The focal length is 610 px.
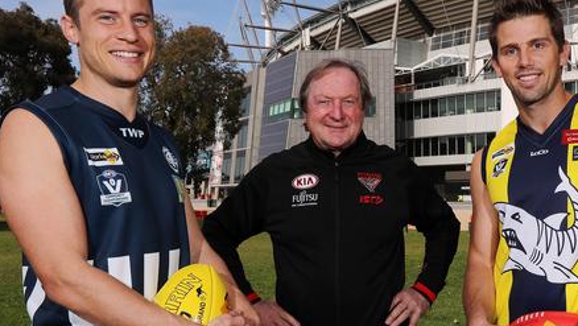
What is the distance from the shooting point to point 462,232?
29.0 meters

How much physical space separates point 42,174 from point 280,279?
6.30ft

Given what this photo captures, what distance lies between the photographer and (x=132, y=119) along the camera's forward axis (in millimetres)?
2762

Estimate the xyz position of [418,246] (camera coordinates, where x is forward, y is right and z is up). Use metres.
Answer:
(21.64, 4.70, -3.01)

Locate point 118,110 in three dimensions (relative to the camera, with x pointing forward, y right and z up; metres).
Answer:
(2.71, -0.74, 0.23)

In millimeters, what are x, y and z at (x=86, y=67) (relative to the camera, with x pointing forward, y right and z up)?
(2672, -862, 407)

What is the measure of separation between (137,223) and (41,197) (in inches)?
15.9

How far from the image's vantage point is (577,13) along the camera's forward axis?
63854 millimetres

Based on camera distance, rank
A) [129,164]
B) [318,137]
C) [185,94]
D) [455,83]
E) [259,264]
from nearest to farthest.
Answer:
[129,164]
[318,137]
[259,264]
[185,94]
[455,83]

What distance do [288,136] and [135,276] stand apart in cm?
6872

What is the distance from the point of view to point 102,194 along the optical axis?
2401 millimetres

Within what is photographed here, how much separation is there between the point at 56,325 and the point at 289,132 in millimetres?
68788

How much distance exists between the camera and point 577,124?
2919mm

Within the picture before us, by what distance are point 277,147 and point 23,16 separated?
37.6m

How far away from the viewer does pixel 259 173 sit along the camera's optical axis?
4.06 metres

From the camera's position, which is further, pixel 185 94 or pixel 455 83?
pixel 455 83

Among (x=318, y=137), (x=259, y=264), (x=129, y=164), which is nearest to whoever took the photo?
(x=129, y=164)

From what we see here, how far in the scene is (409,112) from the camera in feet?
236

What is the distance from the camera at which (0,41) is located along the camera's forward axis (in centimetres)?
3881

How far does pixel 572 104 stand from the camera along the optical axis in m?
3.02

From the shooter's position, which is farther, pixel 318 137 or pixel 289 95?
pixel 289 95

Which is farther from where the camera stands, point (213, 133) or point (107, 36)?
point (213, 133)

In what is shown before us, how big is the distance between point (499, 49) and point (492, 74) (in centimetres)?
6807
